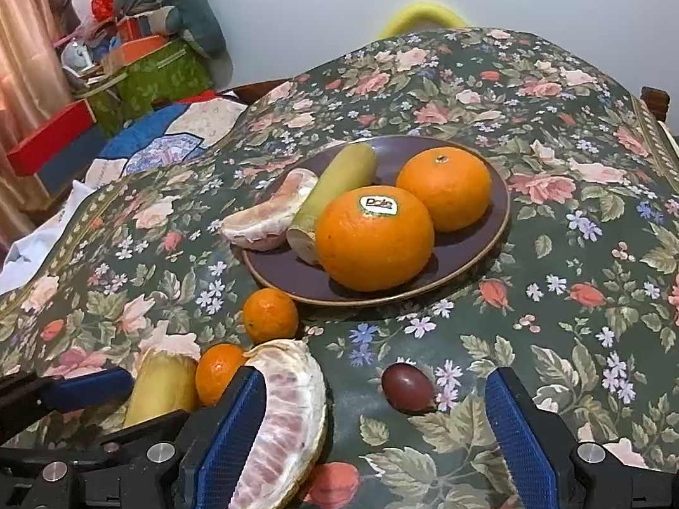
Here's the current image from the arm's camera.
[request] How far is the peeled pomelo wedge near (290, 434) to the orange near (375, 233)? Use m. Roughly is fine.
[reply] The straight-line distance between the peeled pomelo wedge near (290, 434) and the orange near (375, 233) is 0.10 m.
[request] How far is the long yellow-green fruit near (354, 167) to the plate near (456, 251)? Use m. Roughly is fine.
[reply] The straight-line distance between the long yellow-green fruit near (354, 167) and the plate near (456, 251) is 0.10 m.
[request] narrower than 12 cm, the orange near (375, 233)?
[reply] yes
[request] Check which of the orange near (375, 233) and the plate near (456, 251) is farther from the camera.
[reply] Of the orange near (375, 233) and the plate near (456, 251), the more remote from the camera is the plate.
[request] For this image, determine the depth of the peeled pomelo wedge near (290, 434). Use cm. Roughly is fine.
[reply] In this image, the depth of the peeled pomelo wedge near (290, 434) is roughly 16 cm.
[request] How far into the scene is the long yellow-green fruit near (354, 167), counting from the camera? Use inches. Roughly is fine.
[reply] In this image, the depth of the long yellow-green fruit near (354, 167) is roughly 11 in.
